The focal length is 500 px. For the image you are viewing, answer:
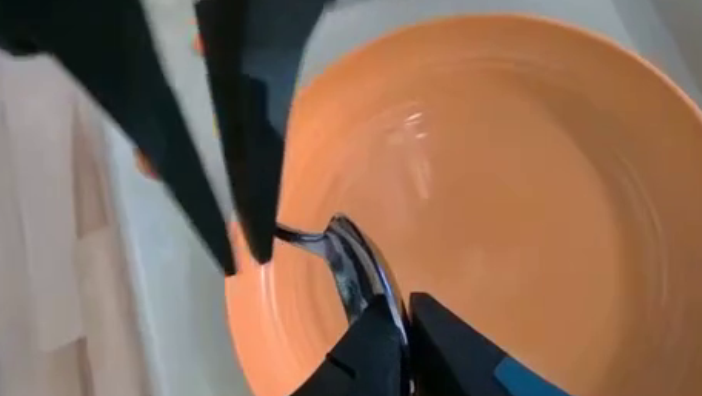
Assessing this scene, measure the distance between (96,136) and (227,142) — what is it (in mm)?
300

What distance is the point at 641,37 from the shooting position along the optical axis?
0.26m

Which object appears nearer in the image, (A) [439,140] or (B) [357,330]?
(B) [357,330]

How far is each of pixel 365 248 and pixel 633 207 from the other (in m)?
0.18

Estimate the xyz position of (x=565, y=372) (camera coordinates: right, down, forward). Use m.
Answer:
(0.103, 0.083, 0.233)

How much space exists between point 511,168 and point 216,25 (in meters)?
0.18

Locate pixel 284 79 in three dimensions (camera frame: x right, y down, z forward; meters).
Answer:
(-0.016, -0.028, 0.122)

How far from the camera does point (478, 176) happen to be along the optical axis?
0.27 m

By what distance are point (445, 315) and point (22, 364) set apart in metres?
0.39

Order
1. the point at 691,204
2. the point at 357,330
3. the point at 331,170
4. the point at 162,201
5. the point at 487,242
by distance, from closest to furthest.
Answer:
the point at 357,330, the point at 691,204, the point at 487,242, the point at 331,170, the point at 162,201

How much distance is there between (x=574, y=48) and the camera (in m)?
0.24

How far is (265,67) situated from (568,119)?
0.19 metres

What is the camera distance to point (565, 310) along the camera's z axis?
240 mm

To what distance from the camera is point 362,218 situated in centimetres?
28.6

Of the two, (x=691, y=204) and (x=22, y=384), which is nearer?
(x=691, y=204)

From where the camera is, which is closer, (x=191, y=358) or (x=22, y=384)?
(x=191, y=358)

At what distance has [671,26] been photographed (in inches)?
10.02

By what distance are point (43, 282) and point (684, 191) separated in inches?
16.26

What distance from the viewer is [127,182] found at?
342 mm

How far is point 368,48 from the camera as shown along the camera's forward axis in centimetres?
27.9

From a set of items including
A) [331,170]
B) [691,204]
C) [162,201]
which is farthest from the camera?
[162,201]

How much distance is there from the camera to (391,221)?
28.1 centimetres

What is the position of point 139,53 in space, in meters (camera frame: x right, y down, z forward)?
(-0.043, -0.029, 0.103)
